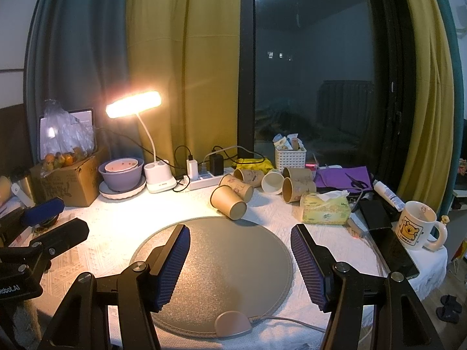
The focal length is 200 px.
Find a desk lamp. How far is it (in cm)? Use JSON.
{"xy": [159, 177], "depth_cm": 63.9}
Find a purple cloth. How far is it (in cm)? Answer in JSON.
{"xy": [335, 177], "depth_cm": 61.4}
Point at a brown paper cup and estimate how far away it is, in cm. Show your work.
Position in the image: (225, 200)
Edges: (213, 191), (244, 213)
Span in pixels = sqrt((244 - 213)^2 + (213 - 191)^2) = 38 px
True span: about 9.5 cm
Depth = focal length * true span / span in pixels = 200 * 9.5 / 38 = 50.0 cm
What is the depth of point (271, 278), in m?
0.31
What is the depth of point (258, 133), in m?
0.76
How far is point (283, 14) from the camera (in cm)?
61.0
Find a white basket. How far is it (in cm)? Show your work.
Position in the image: (285, 157)
Edges: (275, 160), (305, 160)
Span in pixels = 305 - 275 = 30 px
True span: about 10.1 cm
Depth = focal length * true span / span in pixels = 200 * 10.1 / 30 = 67.3 cm
